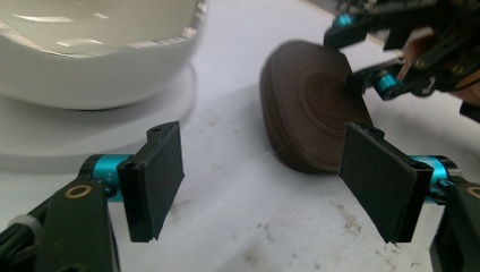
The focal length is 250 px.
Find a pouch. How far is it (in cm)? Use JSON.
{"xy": [308, 108], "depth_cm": 18.2}
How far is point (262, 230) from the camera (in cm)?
14.5
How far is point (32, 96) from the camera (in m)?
0.117
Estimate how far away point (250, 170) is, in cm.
17.5
